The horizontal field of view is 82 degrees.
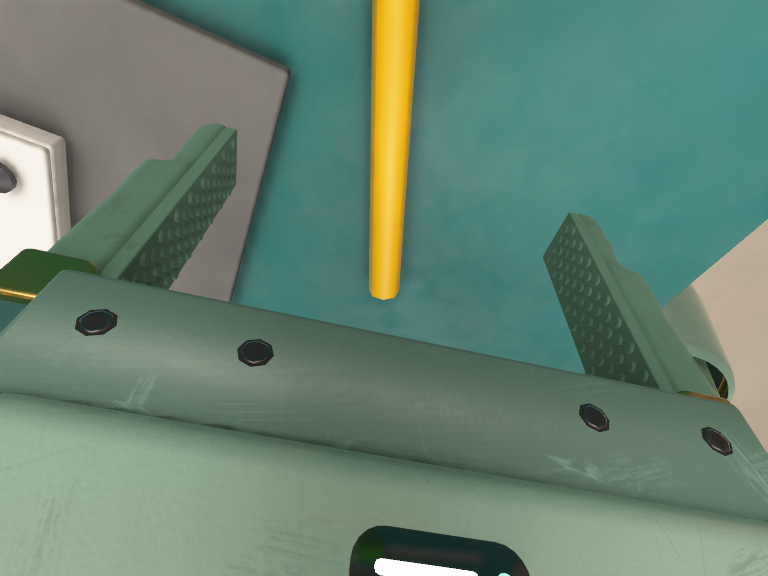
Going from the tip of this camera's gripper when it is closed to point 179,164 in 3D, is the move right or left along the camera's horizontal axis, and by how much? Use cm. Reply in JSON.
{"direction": "left", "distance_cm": 5.8}

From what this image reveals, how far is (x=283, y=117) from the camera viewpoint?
0.684 feet

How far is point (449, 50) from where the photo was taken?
0.186m

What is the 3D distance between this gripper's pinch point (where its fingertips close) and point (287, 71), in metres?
0.087

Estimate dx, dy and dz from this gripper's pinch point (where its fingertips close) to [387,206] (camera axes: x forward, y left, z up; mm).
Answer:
(67, 5, 10)

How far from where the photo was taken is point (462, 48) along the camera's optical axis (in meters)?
0.186

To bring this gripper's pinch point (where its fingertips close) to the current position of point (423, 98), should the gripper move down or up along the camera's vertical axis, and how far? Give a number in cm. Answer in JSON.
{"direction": "up", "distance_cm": 5.5}

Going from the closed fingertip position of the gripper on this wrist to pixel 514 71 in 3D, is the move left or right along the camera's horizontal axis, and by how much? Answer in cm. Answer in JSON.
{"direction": "right", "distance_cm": 5.0}

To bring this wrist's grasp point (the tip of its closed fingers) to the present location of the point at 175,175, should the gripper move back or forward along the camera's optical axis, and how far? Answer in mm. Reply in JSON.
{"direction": "back", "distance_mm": 41}

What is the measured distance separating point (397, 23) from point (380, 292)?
13.6cm

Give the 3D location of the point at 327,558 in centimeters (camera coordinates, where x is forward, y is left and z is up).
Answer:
(4.3, 0.6, -2.7)

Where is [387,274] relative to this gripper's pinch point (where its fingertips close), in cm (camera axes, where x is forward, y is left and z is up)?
(9.6, 0.4, -2.3)

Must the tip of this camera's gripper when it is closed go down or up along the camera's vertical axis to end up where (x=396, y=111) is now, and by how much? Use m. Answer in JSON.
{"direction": "up", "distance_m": 0.044}

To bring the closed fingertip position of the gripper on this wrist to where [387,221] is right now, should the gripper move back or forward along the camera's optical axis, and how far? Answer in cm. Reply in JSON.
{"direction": "forward", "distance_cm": 7.3}

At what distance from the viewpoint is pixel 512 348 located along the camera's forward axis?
0.305m

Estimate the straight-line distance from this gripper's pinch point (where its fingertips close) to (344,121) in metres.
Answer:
0.080

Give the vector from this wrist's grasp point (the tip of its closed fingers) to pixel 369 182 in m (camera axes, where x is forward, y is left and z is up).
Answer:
(0.079, 0.014, 0.024)

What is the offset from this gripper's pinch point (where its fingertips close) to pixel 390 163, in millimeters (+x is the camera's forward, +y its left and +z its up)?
(53, 3, 27)
